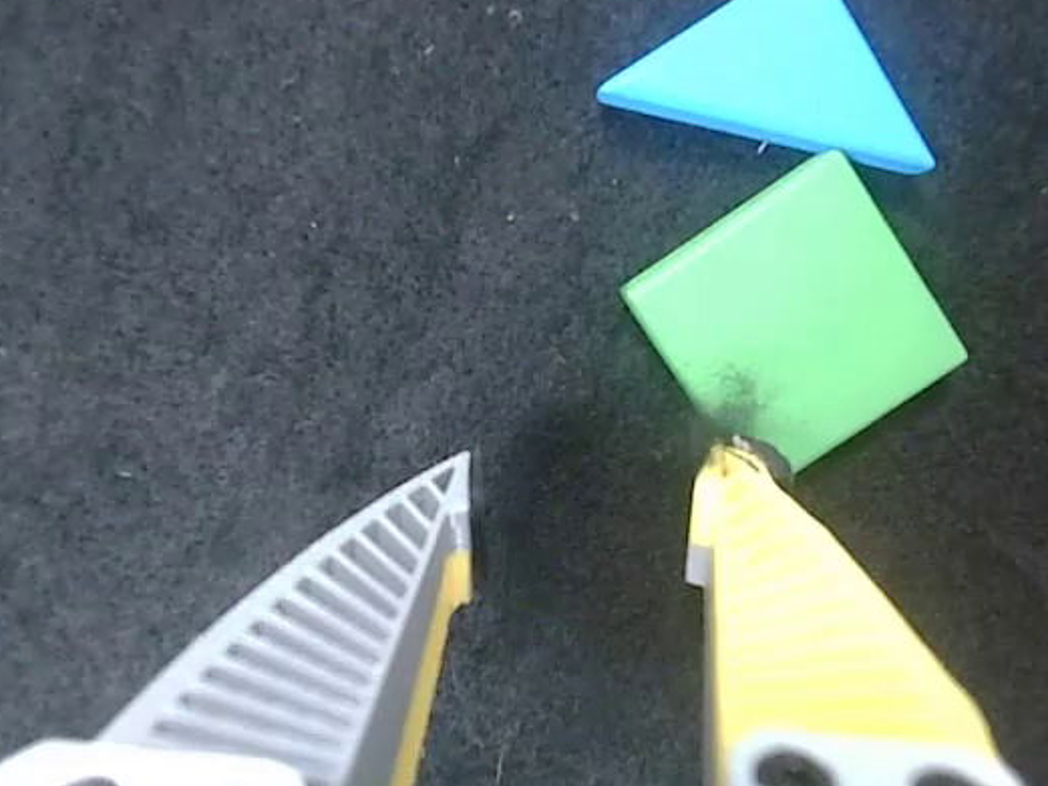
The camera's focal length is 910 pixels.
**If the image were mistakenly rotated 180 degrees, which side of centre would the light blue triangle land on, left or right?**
left

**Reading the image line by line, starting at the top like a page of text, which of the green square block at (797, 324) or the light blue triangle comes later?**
the green square block

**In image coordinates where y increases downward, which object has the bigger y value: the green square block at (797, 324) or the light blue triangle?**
the green square block

